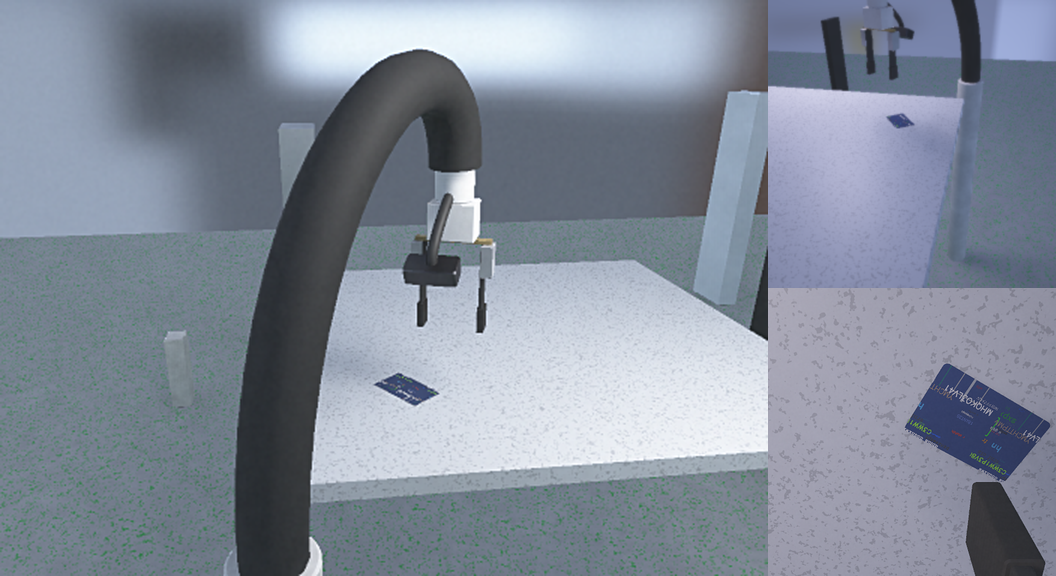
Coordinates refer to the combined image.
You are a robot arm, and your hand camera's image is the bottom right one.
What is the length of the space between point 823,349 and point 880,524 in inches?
5.58

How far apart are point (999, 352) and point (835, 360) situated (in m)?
0.104

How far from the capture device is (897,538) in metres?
0.256

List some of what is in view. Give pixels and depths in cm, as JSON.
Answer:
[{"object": "card", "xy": [975, 423], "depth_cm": 21.9}]

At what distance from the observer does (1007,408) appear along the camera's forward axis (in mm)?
215

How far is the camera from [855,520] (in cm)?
24.8

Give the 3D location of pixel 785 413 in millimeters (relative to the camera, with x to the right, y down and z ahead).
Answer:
(-88, -13, 212)

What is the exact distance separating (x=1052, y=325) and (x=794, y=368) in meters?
0.163

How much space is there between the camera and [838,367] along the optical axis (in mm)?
201

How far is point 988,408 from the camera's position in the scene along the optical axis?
21.5 centimetres

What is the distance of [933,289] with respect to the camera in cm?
18.6

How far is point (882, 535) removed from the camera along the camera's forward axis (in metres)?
0.255

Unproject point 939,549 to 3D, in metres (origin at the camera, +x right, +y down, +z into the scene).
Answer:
(0.022, 0.098, 0.262)

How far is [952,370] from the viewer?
204mm
